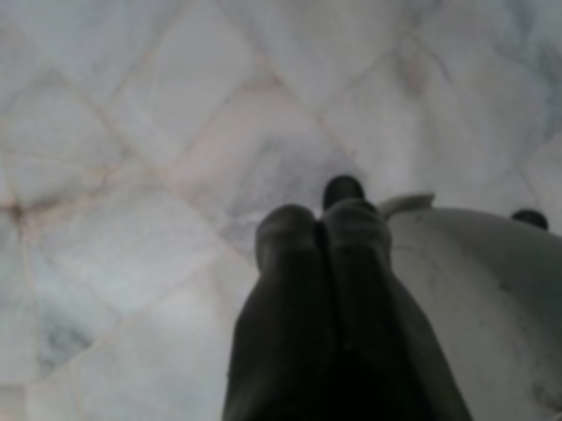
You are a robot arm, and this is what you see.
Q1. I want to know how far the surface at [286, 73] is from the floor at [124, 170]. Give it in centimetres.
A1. 30.8 cm.

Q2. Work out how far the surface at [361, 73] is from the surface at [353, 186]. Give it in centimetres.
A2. 17.8 cm.

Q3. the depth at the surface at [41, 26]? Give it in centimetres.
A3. 60.4 cm.

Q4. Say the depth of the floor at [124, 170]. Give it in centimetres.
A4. 63.0 cm.

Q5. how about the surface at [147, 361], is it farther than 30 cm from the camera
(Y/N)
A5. Y.

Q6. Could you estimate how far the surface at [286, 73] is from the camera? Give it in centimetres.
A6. 59.8 cm.

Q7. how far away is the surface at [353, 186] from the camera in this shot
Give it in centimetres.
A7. 60.1 cm.

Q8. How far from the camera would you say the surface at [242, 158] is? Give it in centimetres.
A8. 61.8 cm.

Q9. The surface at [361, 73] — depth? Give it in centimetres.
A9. 59.6 cm.

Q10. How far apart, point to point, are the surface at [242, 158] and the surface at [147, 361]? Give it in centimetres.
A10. 38.8 cm.

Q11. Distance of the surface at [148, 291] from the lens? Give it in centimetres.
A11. 66.1 cm.

